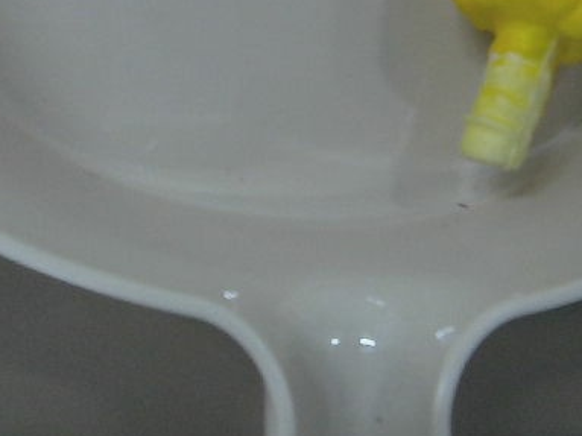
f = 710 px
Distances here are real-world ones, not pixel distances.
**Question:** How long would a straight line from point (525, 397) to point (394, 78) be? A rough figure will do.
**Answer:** 10 cm

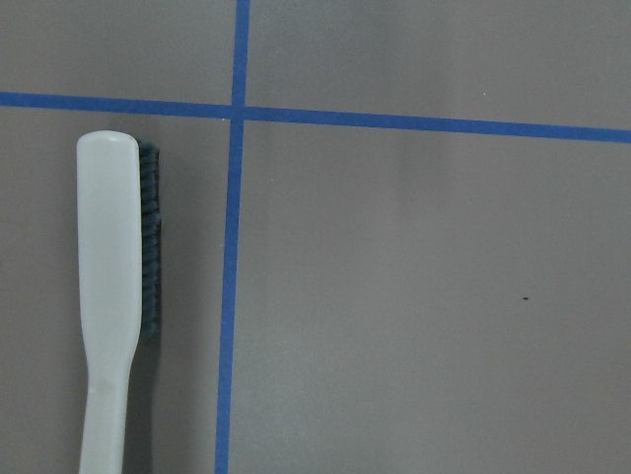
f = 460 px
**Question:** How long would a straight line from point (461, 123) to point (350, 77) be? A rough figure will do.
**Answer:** 9 cm

